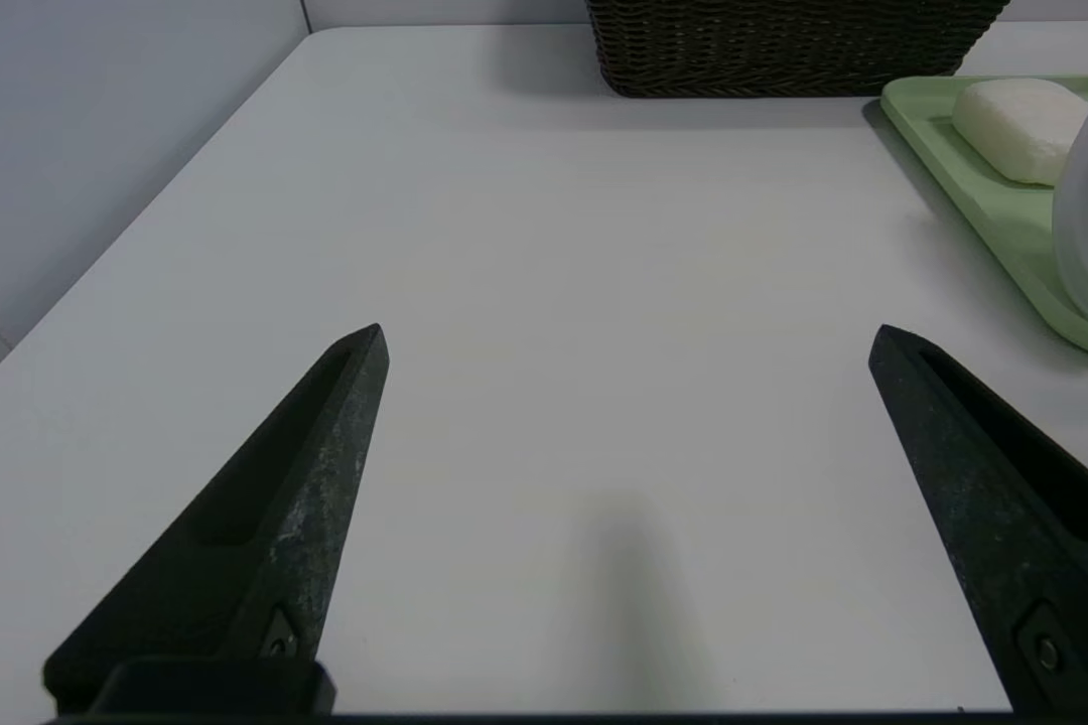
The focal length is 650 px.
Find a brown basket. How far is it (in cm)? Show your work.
Pixel: (679, 46)
Edge pixels: (597, 48), (969, 48)
Size in pixels = 969 - 597 = 372 px
Real size ~ 23.7 cm
Depth = focal length * real size / size in pixels = 650 * 23.7 / 372 = 41.4 cm
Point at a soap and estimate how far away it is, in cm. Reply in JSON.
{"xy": [1018, 114], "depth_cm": 33.7}
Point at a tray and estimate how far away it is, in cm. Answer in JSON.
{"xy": [1005, 207], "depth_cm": 31.9}
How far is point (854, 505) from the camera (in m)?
0.21
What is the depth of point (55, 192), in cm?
31.4
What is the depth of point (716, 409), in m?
0.24
